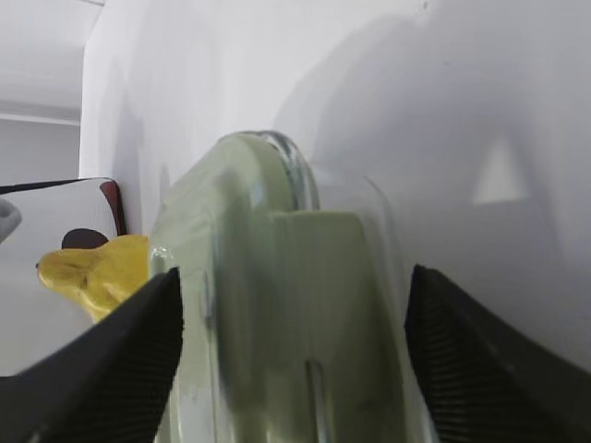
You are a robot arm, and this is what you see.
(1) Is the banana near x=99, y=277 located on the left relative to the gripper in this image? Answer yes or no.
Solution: yes
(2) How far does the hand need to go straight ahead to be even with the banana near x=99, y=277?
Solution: 0.162 m
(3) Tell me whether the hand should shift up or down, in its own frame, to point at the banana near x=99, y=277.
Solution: down
